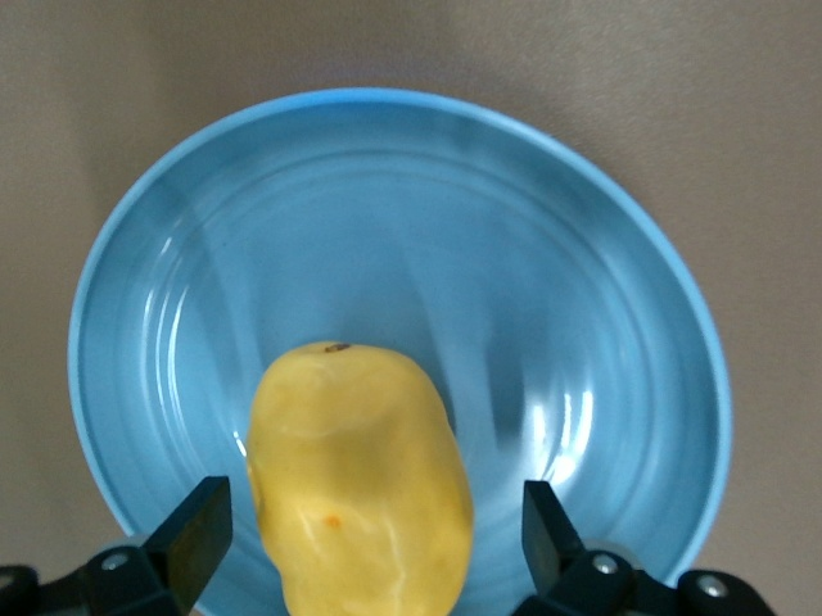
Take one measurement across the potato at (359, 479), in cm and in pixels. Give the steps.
Physical size ≈ 5.7 cm
Opposite edges: (249, 479), (466, 479)
Apparent size = 466 - 249 = 217 px
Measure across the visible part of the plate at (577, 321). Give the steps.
Physical size ≈ 18.6 cm
Opposite edges: (68, 352), (722, 352)
Apparent size = 722 - 68 = 654 px
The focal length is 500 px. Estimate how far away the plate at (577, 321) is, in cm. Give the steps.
Depth = focal length * physical size / apparent size = 500 * 18.6 / 654 = 14.2 cm
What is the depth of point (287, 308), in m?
0.16
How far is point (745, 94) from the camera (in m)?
0.13
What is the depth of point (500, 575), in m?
0.17
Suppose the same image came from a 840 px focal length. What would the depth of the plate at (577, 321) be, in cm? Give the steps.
Depth = focal length * physical size / apparent size = 840 * 18.6 / 654 = 23.9 cm
